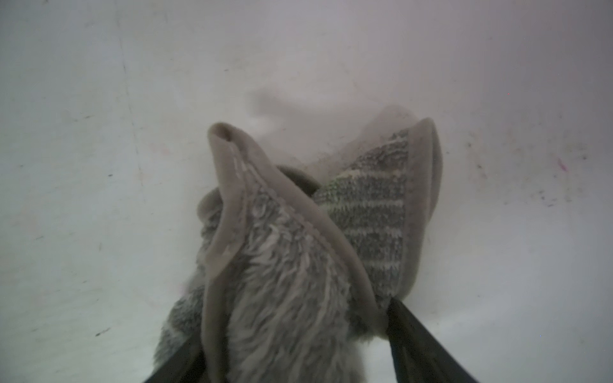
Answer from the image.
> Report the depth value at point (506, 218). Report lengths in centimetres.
11.1 cm.
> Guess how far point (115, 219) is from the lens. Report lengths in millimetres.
94 mm.
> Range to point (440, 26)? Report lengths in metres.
0.104 m.
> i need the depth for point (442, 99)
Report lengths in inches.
4.1 in.
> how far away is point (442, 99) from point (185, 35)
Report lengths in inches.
4.8 in.
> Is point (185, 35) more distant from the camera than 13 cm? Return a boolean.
False
